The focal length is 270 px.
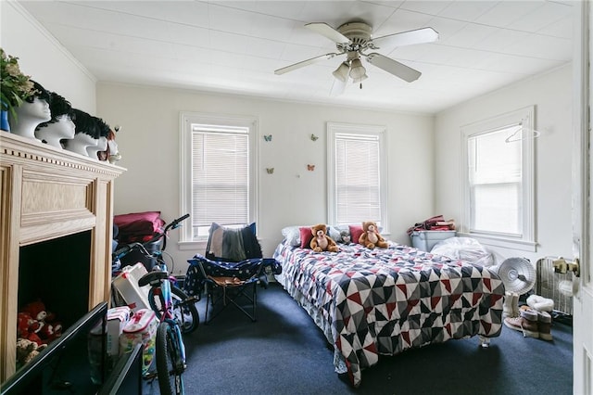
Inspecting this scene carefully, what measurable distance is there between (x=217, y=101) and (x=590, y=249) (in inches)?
148

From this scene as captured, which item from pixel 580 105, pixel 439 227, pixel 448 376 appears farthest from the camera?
pixel 439 227

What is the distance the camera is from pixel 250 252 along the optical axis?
10.8 feet

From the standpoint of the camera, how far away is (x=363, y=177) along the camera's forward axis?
170 inches

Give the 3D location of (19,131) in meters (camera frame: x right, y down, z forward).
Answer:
(-0.91, -0.22, 0.89)

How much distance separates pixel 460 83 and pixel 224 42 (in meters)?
2.88

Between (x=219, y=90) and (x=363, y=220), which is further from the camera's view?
(x=363, y=220)

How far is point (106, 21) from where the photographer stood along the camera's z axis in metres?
2.12

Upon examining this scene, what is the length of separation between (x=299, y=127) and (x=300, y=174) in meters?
0.70

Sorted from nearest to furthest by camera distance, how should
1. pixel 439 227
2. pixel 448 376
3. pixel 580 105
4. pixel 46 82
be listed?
pixel 580 105
pixel 448 376
pixel 46 82
pixel 439 227

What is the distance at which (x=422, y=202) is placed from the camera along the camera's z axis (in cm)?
457

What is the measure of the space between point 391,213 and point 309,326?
2.50 m

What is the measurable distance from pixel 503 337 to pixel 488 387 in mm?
851

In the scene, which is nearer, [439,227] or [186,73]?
[186,73]

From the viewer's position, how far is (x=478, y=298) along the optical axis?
7.05 feet

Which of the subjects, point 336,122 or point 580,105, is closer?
point 580,105

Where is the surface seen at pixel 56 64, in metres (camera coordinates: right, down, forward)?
(-2.16, -1.20, 2.43)

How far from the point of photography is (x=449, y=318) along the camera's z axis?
6.86 ft

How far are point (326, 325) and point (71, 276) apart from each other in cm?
166

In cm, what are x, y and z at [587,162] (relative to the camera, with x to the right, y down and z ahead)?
(81, -10, 75)

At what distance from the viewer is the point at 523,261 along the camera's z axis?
9.05 ft

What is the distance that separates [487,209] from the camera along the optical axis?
3.76 m

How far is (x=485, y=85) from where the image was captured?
345 cm
